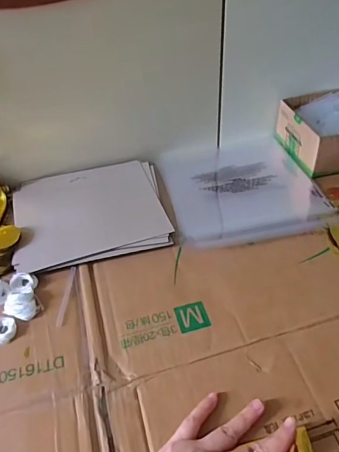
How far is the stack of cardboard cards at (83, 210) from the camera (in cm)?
55.7
